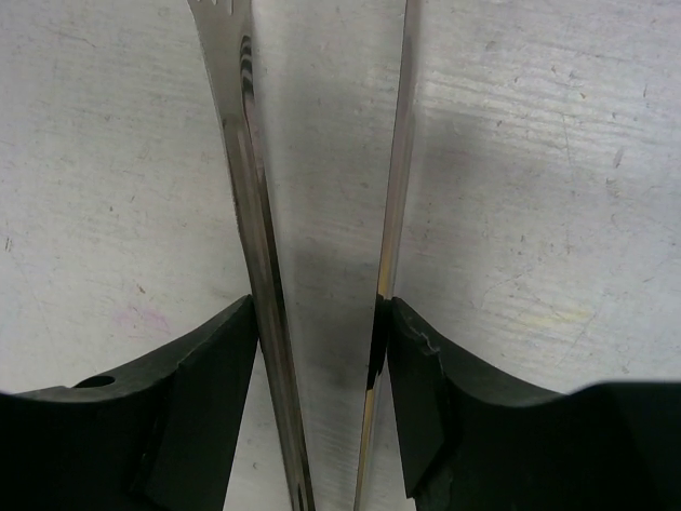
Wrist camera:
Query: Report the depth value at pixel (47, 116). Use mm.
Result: 164 millimetres.
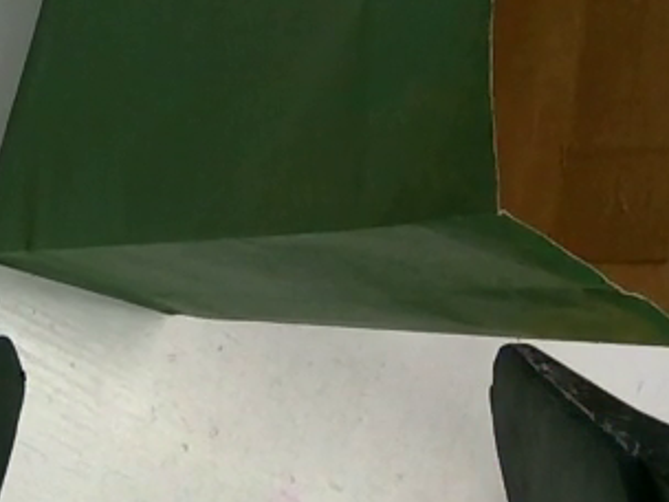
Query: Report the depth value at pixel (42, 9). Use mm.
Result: 389 millimetres.
